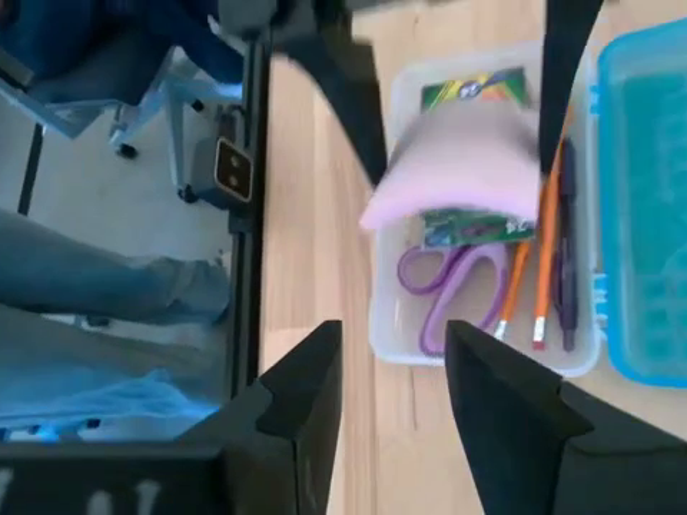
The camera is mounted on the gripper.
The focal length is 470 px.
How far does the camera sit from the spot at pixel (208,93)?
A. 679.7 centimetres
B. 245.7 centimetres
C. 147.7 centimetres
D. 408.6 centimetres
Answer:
C
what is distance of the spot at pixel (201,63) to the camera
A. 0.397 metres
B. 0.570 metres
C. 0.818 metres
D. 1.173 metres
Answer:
D
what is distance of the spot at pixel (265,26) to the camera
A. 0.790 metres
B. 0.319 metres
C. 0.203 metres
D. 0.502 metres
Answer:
C
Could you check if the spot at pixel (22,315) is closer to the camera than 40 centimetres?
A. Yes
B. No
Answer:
B
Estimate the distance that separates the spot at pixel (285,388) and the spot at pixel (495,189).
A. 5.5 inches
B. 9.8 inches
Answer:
A
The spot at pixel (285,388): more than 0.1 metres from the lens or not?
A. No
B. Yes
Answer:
A
